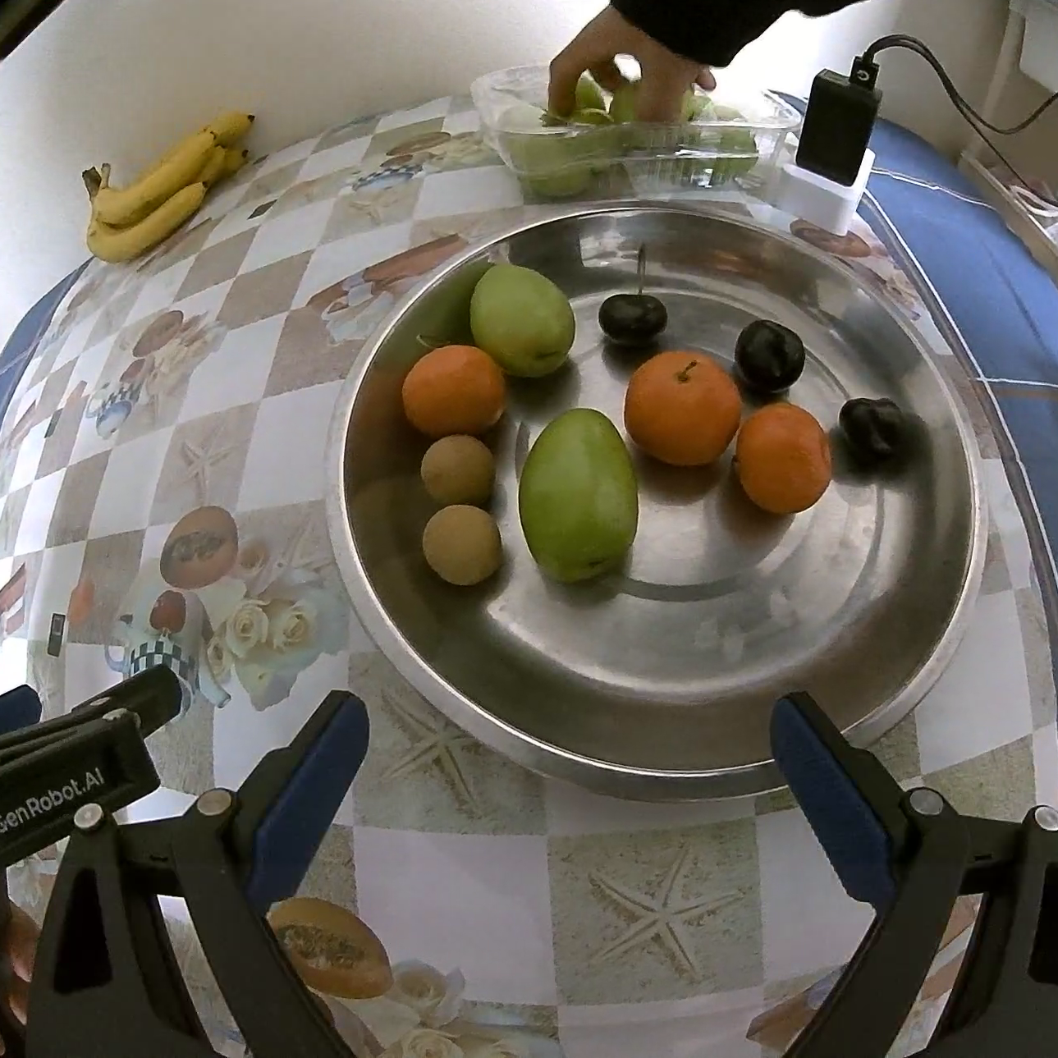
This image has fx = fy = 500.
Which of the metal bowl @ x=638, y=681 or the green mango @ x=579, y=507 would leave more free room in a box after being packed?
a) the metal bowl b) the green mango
b)
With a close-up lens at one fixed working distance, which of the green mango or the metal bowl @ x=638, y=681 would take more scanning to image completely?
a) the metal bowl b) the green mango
a)
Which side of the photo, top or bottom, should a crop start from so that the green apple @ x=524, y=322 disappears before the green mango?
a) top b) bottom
a)
